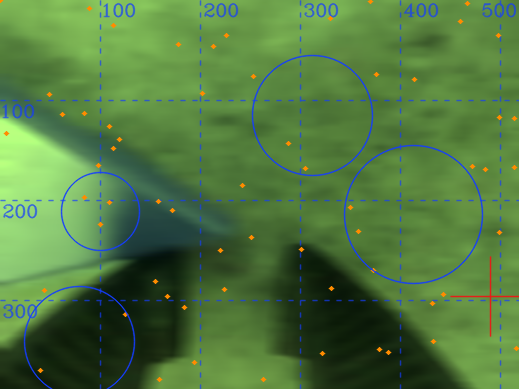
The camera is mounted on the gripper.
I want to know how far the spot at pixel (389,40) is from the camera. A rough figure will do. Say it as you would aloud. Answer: One hundred eleven millimetres
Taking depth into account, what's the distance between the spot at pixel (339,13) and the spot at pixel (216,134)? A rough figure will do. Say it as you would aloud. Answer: Twenty-six millimetres
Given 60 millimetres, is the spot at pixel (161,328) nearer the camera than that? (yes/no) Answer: No
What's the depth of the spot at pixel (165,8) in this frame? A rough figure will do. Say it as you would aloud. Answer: One hundred eight millimetres
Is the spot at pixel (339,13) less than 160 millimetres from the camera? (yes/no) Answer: Yes
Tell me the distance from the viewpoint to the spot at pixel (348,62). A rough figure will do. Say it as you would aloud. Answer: One hundred twelve millimetres
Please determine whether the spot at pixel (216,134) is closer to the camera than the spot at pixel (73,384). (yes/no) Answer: No
